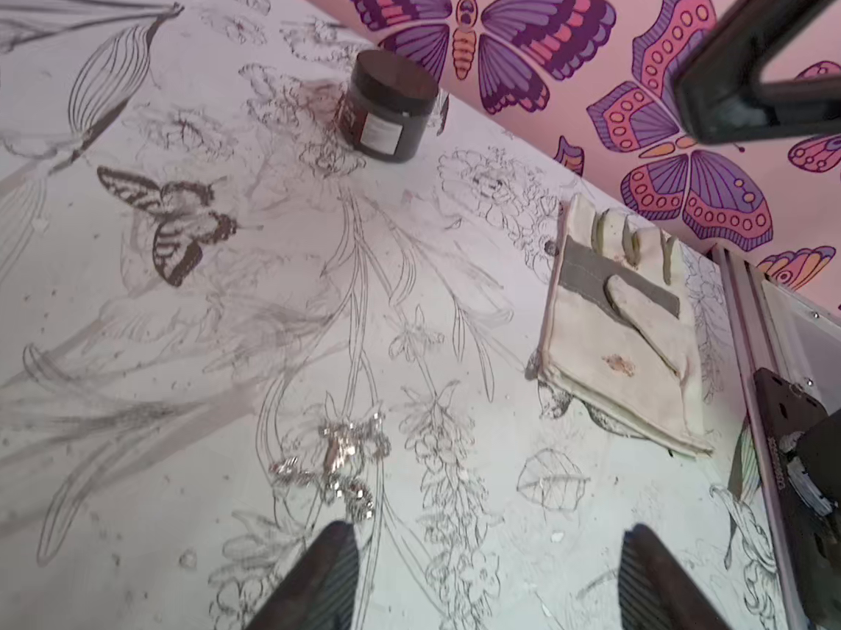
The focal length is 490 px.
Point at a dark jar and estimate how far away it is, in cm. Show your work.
Pixel: (385, 106)
Edges: (346, 90), (426, 121)
Apparent span = sqrt((426 - 346)**2 + (121 - 90)**2) = 86 px
Actual span ~ 6.5 cm
Distance from the camera = focal length * actual span / apparent span = 490 * 6.5 / 86 = 37.0 cm
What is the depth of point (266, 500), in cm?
20.7
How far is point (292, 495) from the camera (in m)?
0.21
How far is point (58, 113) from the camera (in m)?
0.30
